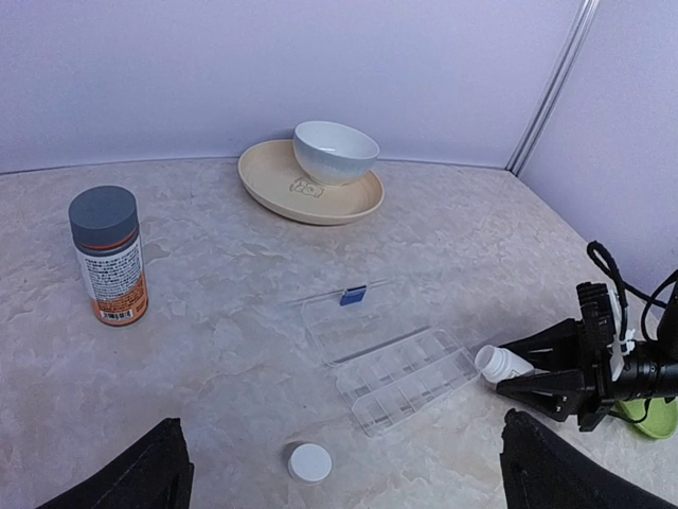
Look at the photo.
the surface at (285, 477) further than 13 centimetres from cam Yes.
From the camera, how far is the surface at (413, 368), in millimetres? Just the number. 327
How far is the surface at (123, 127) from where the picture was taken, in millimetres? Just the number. 450
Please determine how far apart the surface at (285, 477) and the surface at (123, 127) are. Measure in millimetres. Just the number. 485
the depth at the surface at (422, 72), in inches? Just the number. 23.3
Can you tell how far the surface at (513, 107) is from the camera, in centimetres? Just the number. 73.9
